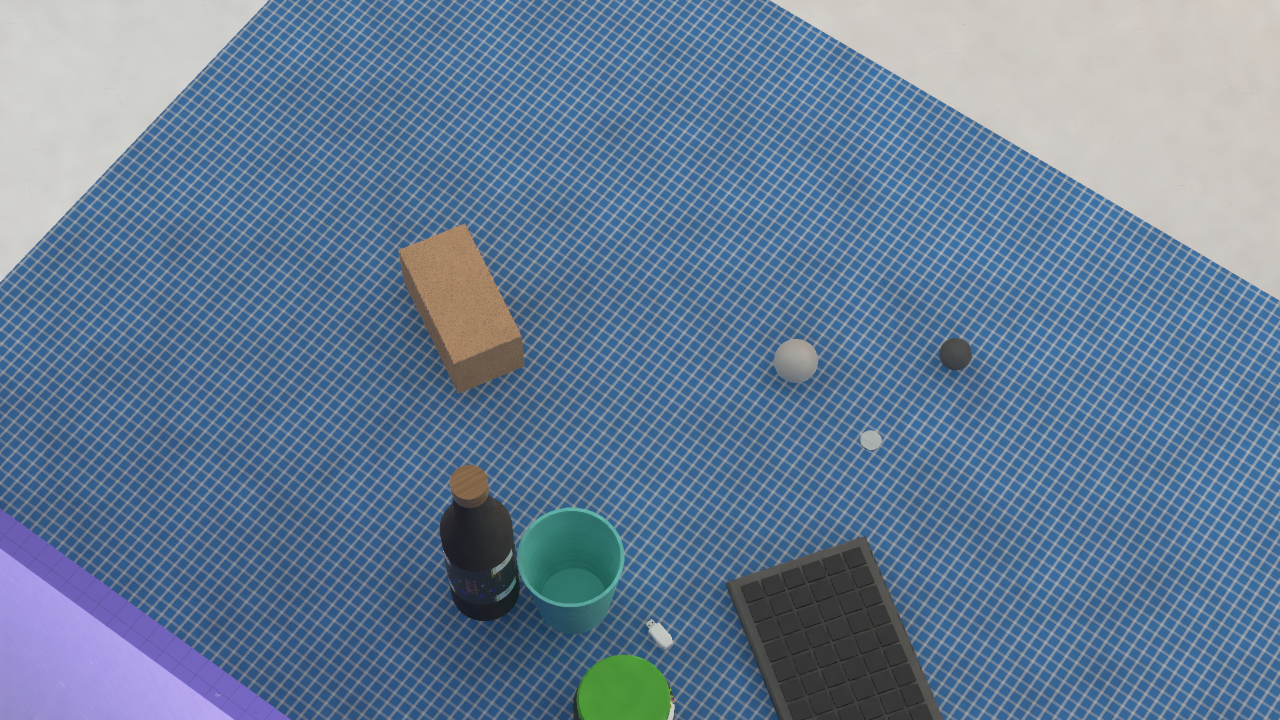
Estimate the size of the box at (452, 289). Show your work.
Physical span ~ 14.1 cm
Edges: (428, 238), (495, 377)
Apparent span = sqrt((495 - 428)**2 + (377 - 238)**2) = 154 px
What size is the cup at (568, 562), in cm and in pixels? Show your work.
Physical span ~ 10.2 cm
Edges: (547, 623), (587, 510)
Apparent span = sqrt((587 - 547)**2 + (623 - 510)**2) = 120 px
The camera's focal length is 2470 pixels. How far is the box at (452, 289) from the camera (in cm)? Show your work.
Distance = focal length * physical span / apparent span = 2470 * 14.1 / 154 = 226.1 cm
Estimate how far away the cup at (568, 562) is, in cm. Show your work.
Distance = focal length * physical span / apparent span = 2470 * 10.2 / 120 = 209.9 cm
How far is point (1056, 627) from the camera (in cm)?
214.3
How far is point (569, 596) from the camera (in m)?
2.152
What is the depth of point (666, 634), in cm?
213.2
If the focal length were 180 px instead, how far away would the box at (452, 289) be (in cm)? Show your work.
Distance = focal length * physical span / apparent span = 180 * 14.1 / 154 = 16.5 cm
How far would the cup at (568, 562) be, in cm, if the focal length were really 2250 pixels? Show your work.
Distance = focal length * physical span / apparent span = 2250 * 10.2 / 120 = 191.2 cm
